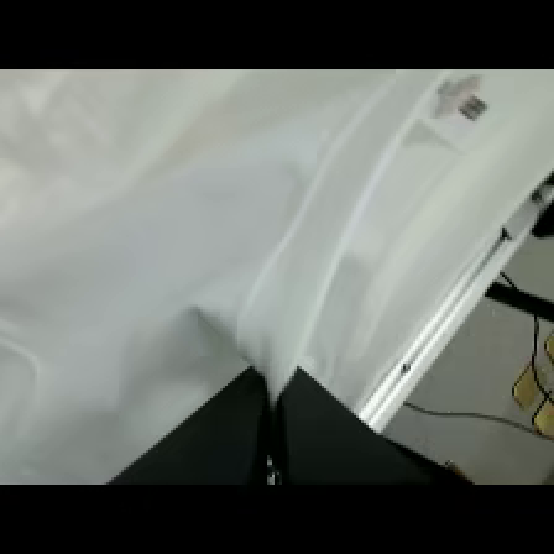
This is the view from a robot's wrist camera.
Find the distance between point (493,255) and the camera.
505 mm
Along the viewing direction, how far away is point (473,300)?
507 mm
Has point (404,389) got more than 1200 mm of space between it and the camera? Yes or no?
No
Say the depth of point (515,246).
515 mm
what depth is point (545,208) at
520 mm
